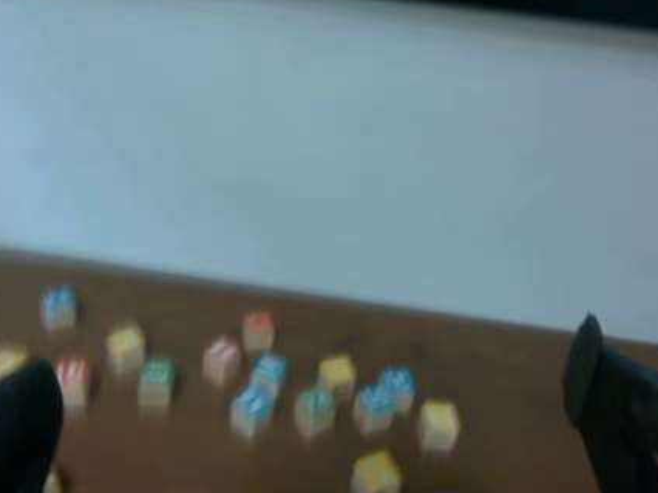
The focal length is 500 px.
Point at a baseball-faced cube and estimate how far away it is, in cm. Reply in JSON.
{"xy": [335, 377], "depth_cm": 52.3}
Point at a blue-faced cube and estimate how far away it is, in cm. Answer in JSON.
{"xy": [394, 377], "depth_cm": 52.9}
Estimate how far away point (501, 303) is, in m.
0.67
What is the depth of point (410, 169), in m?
0.60
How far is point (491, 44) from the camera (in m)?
0.53
